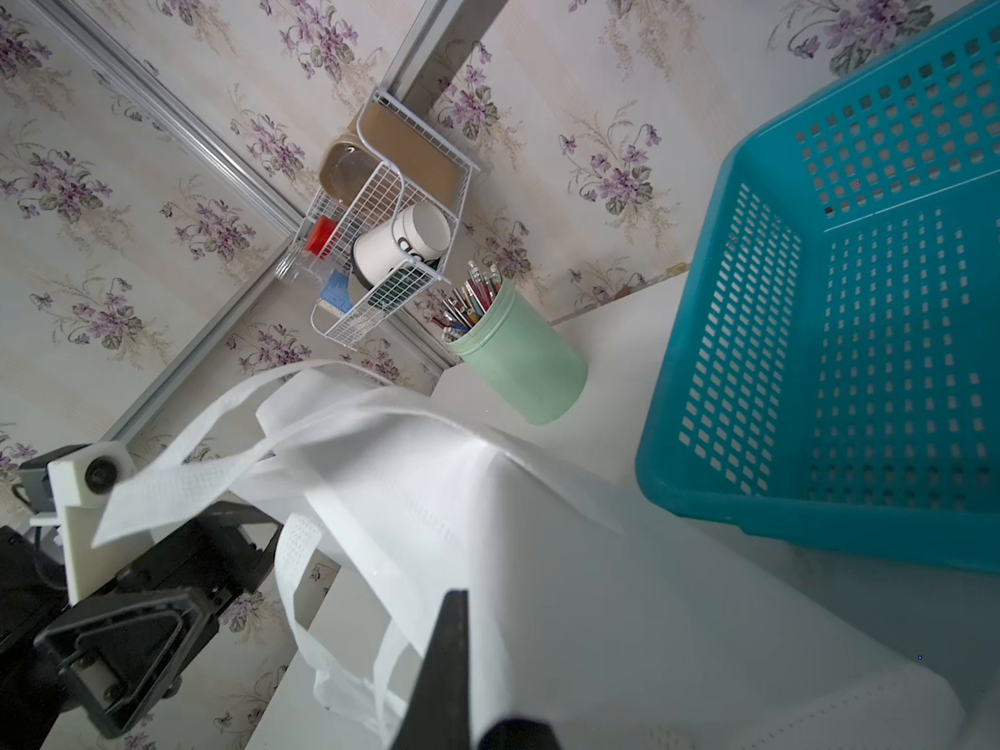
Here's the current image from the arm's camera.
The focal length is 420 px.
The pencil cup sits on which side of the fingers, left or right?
My answer: right.
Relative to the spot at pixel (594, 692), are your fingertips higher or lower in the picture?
In the picture, the fingertips appear higher than the spot at pixel (594, 692).
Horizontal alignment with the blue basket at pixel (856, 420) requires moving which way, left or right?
For the blue basket, it's right.
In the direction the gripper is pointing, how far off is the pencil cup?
Roughly 376 mm.
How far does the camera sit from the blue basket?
I'd estimate 274 mm.
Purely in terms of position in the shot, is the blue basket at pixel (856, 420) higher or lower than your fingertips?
In the shot, the blue basket at pixel (856, 420) appears higher than the fingertips.
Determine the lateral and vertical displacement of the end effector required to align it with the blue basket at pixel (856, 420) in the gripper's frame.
It's 252 mm right and 60 mm down in the gripper's frame.
